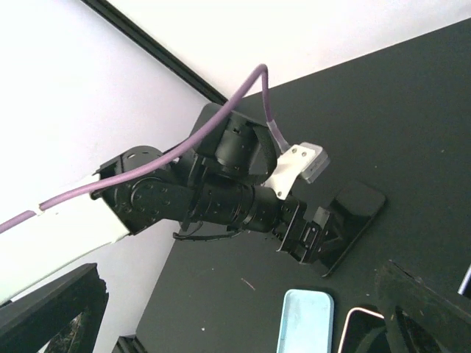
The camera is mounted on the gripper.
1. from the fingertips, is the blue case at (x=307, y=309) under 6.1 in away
no
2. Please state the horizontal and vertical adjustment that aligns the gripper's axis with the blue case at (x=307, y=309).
right by 3.9 in, down by 10.6 in
